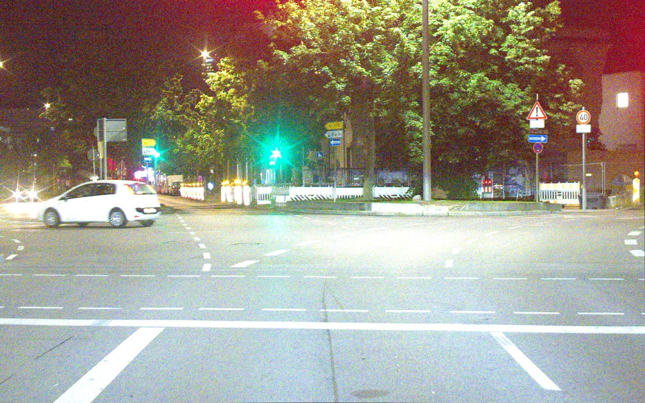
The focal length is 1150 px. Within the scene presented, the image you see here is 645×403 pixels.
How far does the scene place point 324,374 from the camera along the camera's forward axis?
8936mm

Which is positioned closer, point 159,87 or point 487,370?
point 487,370

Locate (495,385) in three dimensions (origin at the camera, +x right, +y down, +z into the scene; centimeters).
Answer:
(128, 137, 842)

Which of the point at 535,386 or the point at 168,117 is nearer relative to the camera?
the point at 535,386

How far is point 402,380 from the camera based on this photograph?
8763 mm

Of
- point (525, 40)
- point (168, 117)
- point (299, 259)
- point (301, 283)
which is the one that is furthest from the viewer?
point (168, 117)

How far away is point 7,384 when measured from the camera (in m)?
8.45

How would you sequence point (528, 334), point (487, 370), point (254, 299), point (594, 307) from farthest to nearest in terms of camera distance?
point (254, 299) > point (594, 307) > point (528, 334) > point (487, 370)

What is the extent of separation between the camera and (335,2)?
1899 inches

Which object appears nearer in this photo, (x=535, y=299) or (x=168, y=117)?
(x=535, y=299)

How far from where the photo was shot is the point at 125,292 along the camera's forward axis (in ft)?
49.8

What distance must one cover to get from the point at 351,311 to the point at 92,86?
54001 mm

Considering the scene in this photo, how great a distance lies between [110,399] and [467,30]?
40.0 metres

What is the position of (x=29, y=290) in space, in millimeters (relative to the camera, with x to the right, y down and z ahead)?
(-3908, 1243, 15459)

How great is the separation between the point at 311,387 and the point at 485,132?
44.8 metres

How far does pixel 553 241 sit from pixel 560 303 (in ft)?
37.7

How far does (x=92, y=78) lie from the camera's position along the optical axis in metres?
68.7

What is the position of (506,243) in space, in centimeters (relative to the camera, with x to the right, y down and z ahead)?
(398, 99, 2462)

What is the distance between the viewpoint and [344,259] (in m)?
20.9

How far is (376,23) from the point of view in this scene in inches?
1815

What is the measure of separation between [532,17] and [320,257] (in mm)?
30474

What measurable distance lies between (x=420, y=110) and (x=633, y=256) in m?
28.8

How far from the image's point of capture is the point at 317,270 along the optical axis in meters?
18.6
